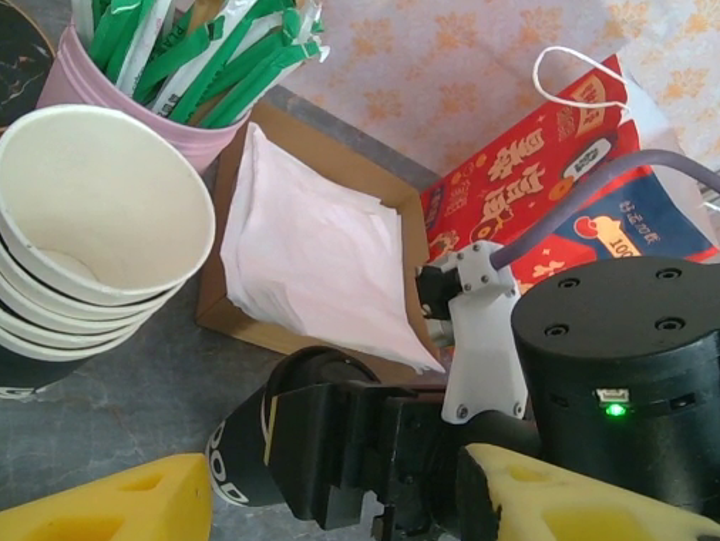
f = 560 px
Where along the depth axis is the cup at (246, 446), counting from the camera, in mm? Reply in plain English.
Seen from the camera, the cup at (246, 446) lies at a depth of 323 millimeters.
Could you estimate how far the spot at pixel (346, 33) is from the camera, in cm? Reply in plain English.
In this image, the depth of the spot at pixel (346, 33) is roughly 62.8 centimeters.
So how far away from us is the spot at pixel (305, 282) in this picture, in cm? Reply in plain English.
The camera sees the spot at pixel (305, 282) at a depth of 45.7 centimeters.
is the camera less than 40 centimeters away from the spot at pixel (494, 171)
No
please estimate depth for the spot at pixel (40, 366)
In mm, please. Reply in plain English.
The distance between the lens and the spot at pixel (40, 366) is 258 millimeters.
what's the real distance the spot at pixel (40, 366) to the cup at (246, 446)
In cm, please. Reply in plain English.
Going straight from the spot at pixel (40, 366) to the cup at (246, 446) covers 12.2 centimeters.
